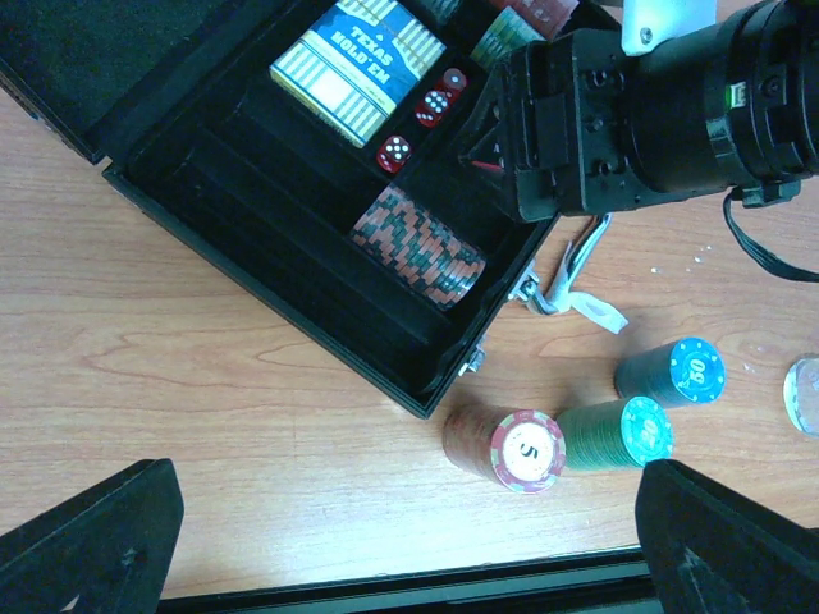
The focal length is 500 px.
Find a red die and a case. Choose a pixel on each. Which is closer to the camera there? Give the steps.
Red die: at (393, 154), depth ≈ 29.5 cm
Case: at (158, 86), depth ≈ 24.5 cm
Comparison: 24.5 < 29.5
Closer to the camera: case
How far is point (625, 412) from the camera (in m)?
0.270
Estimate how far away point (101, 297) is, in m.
0.263
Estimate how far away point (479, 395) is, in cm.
31.2
